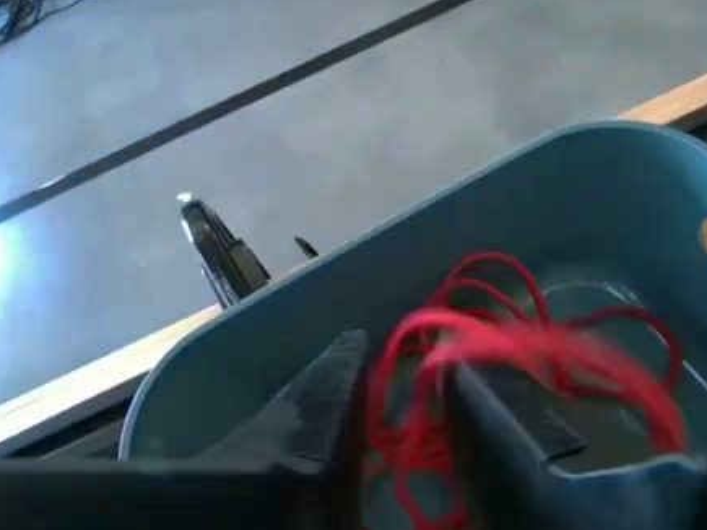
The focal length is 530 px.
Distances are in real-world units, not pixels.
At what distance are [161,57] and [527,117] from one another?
1.304m

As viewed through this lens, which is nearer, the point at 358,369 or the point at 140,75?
the point at 358,369

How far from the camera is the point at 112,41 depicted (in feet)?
6.618

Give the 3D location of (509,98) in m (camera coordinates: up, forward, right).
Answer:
(0.436, 1.370, 0.409)

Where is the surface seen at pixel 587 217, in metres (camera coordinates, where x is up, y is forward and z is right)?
(0.014, 0.150, 0.068)

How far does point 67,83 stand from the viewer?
1.940 metres

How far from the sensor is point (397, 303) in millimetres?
150

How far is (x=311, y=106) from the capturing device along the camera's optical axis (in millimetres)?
1541

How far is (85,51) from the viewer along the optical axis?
2.026m

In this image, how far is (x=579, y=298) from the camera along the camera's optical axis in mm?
165

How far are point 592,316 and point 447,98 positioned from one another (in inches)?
53.63

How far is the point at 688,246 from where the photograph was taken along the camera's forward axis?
136 mm

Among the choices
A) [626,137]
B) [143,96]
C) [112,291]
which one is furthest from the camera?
[143,96]

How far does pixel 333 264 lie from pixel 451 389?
0.050 m

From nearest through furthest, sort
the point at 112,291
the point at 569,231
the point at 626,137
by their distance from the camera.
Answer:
the point at 626,137, the point at 569,231, the point at 112,291

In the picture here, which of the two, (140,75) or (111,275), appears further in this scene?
(140,75)

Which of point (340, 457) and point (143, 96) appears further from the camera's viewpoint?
point (143, 96)

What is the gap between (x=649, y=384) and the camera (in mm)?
146

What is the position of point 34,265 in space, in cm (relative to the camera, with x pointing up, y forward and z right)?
(-0.2, 149.8, -90.4)

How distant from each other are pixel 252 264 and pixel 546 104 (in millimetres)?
1317

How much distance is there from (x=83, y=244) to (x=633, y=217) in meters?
1.585

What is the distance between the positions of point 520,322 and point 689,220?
54 mm

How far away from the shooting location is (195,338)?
0.130 meters
